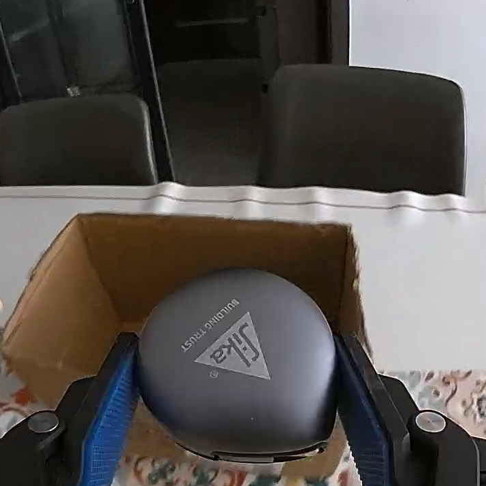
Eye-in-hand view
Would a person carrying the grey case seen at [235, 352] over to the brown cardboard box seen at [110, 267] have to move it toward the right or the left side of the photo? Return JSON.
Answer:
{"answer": "left"}
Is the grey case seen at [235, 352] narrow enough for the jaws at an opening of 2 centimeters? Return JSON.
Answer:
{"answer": false}
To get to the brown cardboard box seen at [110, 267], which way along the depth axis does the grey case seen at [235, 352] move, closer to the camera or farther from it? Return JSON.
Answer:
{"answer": "farther"}
